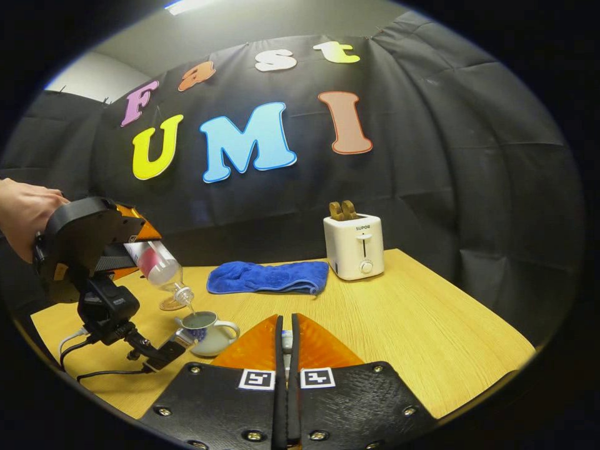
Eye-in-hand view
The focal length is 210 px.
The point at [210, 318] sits 241 mm from the camera.
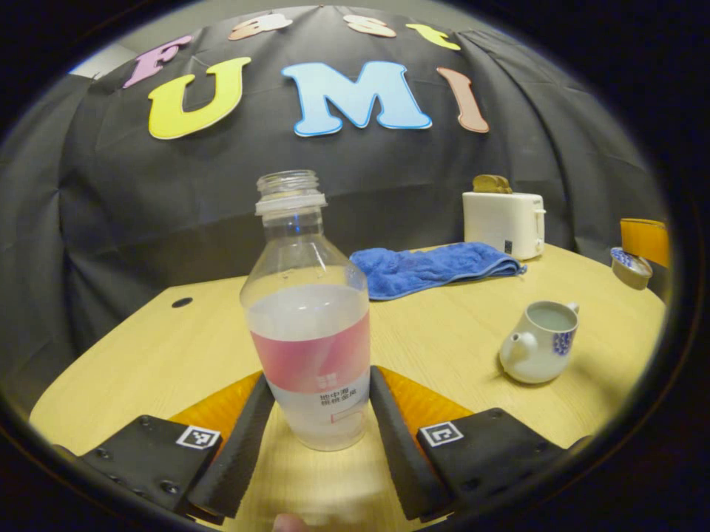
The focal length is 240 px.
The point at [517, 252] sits 469 mm from the camera.
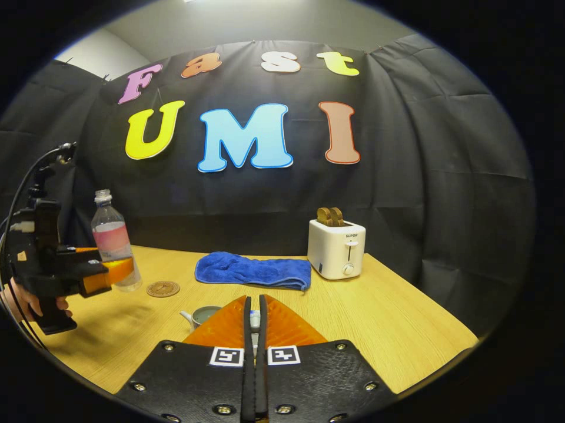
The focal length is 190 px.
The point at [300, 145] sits 641 mm from the camera.
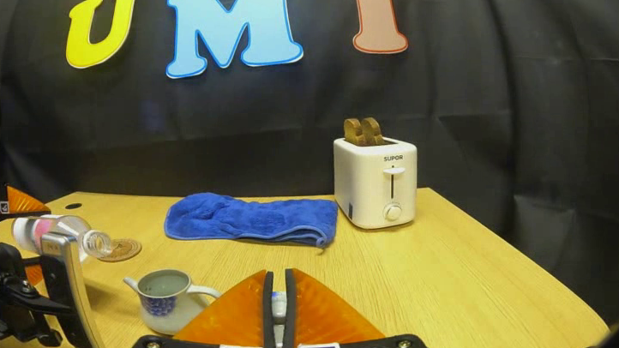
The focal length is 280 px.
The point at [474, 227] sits 408 mm from the camera.
